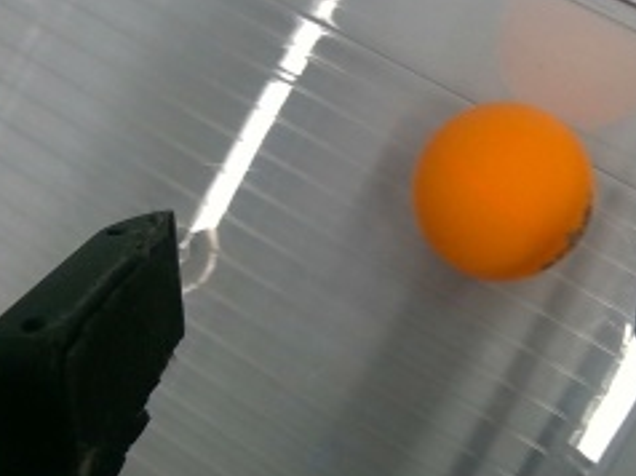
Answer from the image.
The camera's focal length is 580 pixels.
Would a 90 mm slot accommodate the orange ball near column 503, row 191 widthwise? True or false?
true
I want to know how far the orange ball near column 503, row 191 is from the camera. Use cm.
Approximately 11.8 cm.
